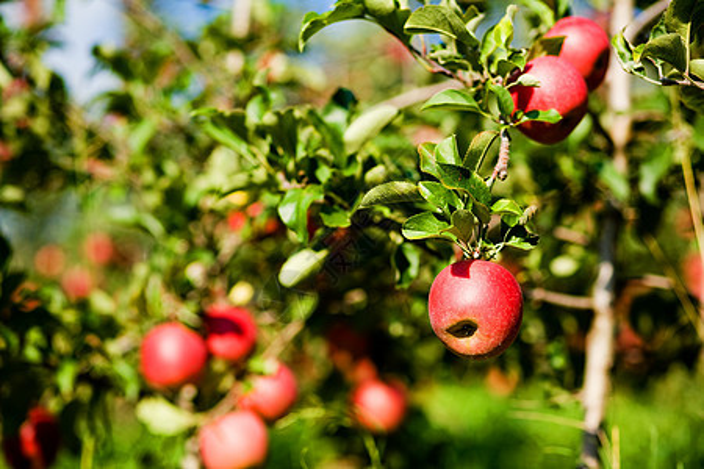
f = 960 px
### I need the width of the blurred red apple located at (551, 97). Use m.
0.069 m

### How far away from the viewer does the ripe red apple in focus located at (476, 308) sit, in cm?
70.3 cm

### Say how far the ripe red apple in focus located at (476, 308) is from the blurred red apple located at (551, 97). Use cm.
18.6 cm

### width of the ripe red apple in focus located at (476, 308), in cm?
7.1 cm

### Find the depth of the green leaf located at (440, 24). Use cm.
76.8 cm

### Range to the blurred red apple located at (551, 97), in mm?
763 mm

